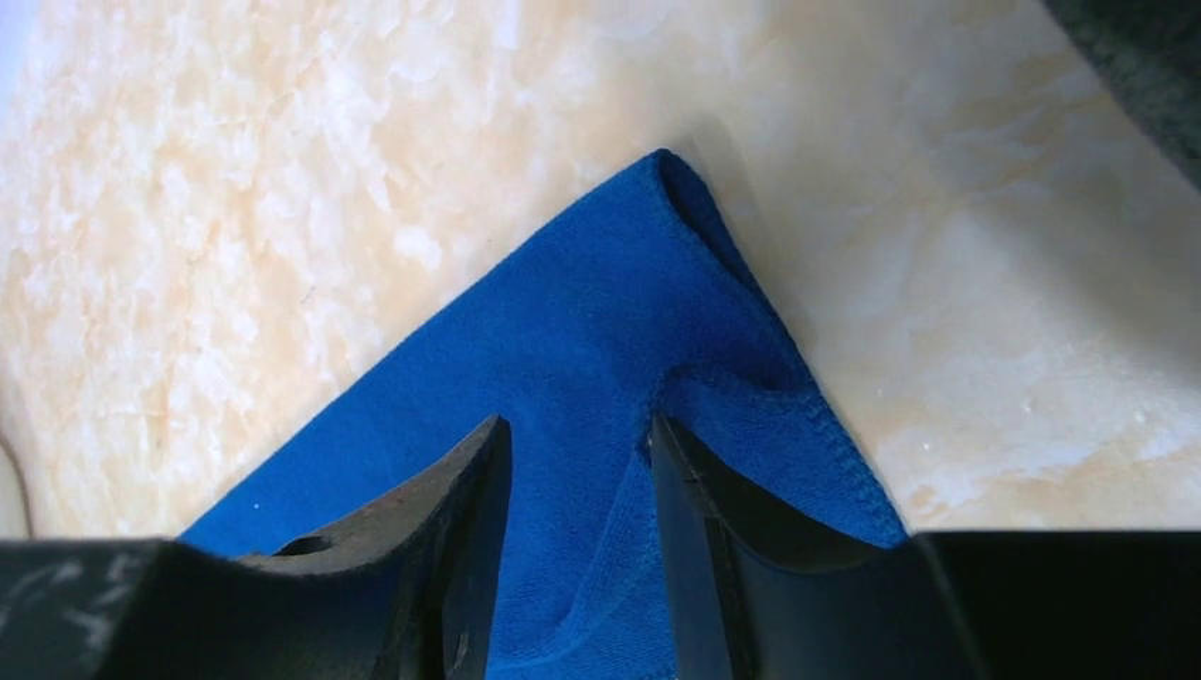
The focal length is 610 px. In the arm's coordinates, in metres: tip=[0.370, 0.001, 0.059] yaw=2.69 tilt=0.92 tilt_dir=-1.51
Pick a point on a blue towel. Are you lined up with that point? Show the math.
Blue towel: at (619, 325)
Going straight down, the gripper lands at: (659, 401)
Error right in the image ≈ -0.014 m
Error up in the image ≈ 0.022 m
Image right, in the arm's axes = (cos(yaw), sin(yaw)) = (cos(2.69), sin(2.69)) = (-0.900, 0.436)
Image up, in the arm's axes = (-sin(yaw), cos(yaw)) = (-0.436, -0.900)
Move = error right × image right + error up × image up = -0.014 × (-0.900, 0.436) + 0.022 × (-0.436, -0.900) = (0.003, -0.026) m
New position = tip + move = (0.370, 0.001) + (0.003, -0.026) = (0.373, -0.025) m
Distance to move = √(0.003² + (-0.026)²) = 0.026 m
Lined up (within 0.02 m)? 0.026 ≥ 0.02, so no
